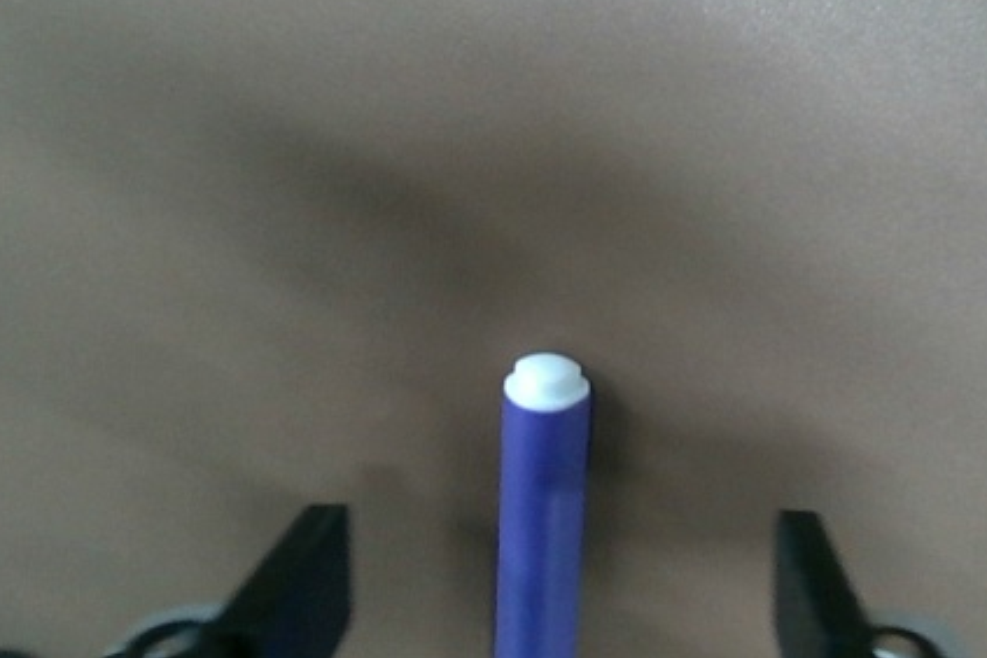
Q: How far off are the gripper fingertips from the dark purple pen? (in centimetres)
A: 0.8 cm
